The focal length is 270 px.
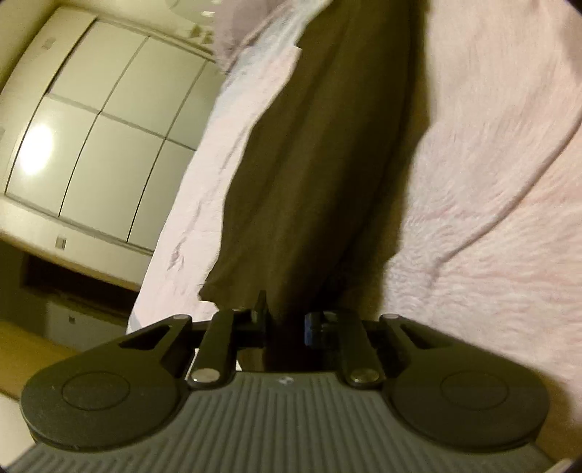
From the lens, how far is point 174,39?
155.5cm

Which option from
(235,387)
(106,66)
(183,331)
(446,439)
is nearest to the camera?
(446,439)

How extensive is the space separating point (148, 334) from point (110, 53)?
2412 millimetres

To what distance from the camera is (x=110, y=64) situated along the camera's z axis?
1394 millimetres

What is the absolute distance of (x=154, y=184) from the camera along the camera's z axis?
1.81 m

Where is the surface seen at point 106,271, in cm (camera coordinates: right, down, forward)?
(-137.5, 22.2, 166.4)

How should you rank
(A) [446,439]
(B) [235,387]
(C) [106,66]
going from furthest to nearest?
(C) [106,66] > (B) [235,387] > (A) [446,439]

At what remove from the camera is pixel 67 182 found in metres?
1.43

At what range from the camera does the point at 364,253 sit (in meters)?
0.17

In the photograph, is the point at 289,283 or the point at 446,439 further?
the point at 289,283

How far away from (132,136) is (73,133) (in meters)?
0.51

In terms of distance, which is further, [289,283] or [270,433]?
[289,283]

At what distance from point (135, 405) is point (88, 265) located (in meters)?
2.12

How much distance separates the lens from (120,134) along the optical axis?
1.61 m

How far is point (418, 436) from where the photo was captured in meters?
0.04

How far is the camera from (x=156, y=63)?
1.59 metres

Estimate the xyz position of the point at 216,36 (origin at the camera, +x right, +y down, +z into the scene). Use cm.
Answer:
(-32.9, -91.1, 90.5)

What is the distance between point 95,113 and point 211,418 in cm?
224.9

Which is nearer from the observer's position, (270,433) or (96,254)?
(270,433)

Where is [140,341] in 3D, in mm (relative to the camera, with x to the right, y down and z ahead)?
(-51, 34, 77)

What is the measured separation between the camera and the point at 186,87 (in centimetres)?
178.0

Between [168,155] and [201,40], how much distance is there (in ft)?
3.14

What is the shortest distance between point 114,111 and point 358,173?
2152 mm
